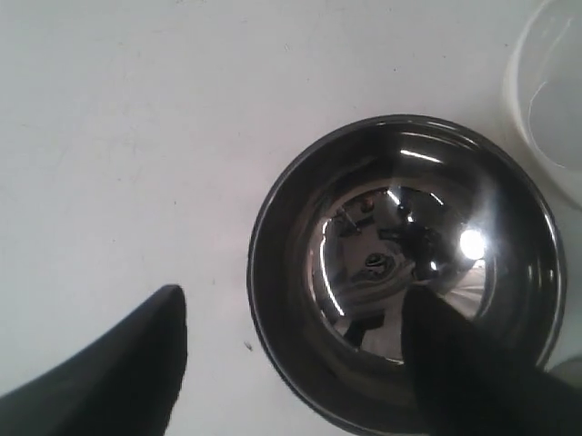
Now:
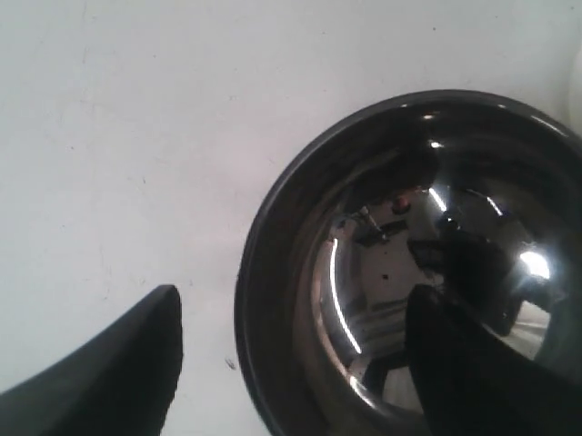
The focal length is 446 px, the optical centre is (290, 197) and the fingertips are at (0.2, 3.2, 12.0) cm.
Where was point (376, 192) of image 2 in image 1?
[348, 195]
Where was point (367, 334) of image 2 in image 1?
[349, 299]
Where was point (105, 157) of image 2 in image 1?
[144, 183]
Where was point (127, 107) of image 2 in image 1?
[161, 142]
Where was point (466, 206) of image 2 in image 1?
[416, 200]
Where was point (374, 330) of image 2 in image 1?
[353, 299]
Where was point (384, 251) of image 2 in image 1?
[358, 235]
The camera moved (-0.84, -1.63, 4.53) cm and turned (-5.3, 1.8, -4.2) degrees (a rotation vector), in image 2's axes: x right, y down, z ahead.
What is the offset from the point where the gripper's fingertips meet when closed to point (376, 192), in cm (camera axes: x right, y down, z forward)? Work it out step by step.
In image 1: (348, 195)
Lens distortion: small
With the camera's turn undone = (348, 195) rotated by (5.3, -1.8, 4.2) degrees = (336, 157)
Shift in x = 336 - 376 = -40 px
Pixels from centre = 336 - 290 = 46 px
Depth = (focal length × move right - pixels from centre × move ahead) / shift = (446 × (-0.84) - 46 × 4.53) / (-40) = (-374.64 - 208.38) / (-40) = -583.02 / (-40) = 14.6 cm
Right of the camera = (x - centre x) × depth / focal length = (376 - 290) × 14.6 / 446 = 2.8 cm
Down from the camera = (y - centre y) × depth / focal length = (192 - 197) × 14.6 / 446 = -0.2 cm
From the fingertips = (right, down, depth) - fingertips = (2.8, -0.2, 14.6) - (0.2, 3.2, 12.0) = (2.6, -3.4, 2.6) cm
Between the fingers? no
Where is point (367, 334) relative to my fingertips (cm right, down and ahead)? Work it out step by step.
In image 1: (349, 299)
Lens distortion: small
With the camera's turn undone = (349, 299) rotated by (5.3, -1.8, 4.2) degrees = (328, 260)
Shift in y = 260 - 334 = -74 px
Pixels from centre = 260 - 197 = 63 px
Depth = (focal length × move down - pixels from centre × move ahead) / shift = (446 × (-1.63) - 63 × 4.53) / (-74) = (-726.98 - 285.39) / (-74) = -1012.37 / (-74) = 13.7 cm
Right of the camera = (x - centre x) × depth / focal length = (367 - 290) × 13.7 / 446 = 2.4 cm
Down from the camera = (y - centre y) × depth / focal length = (334 - 197) × 13.7 / 446 = 4.2 cm
From the fingertips = (right, down, depth) - fingertips = (2.4, 4.2, 13.7) - (0.2, 3.2, 12.0) = (2.2, 1.0, 1.7) cm
Between the fingers? maybe
